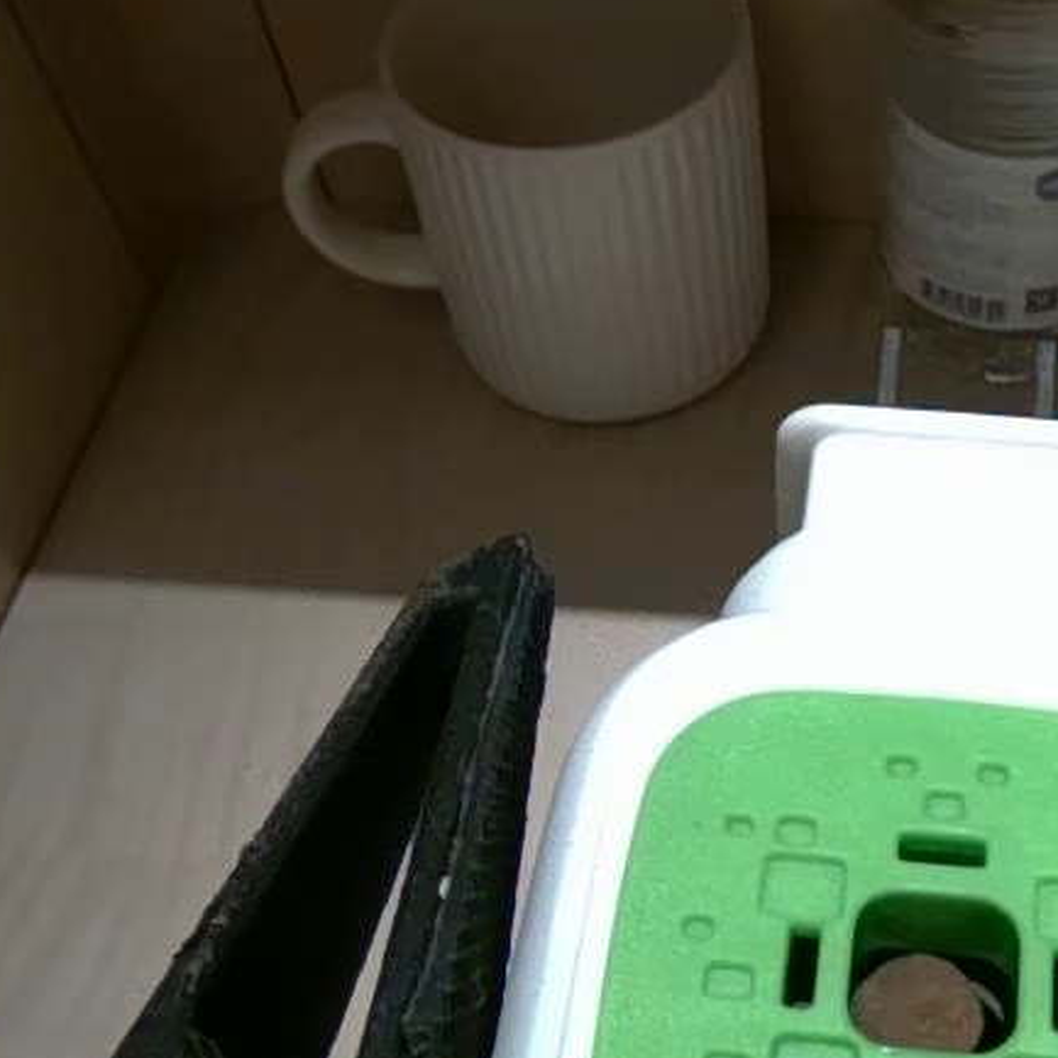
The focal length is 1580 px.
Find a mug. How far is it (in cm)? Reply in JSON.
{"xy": [560, 106], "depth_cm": 42.0}
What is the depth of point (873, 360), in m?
0.449
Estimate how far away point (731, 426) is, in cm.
43.9
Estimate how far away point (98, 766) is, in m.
0.389
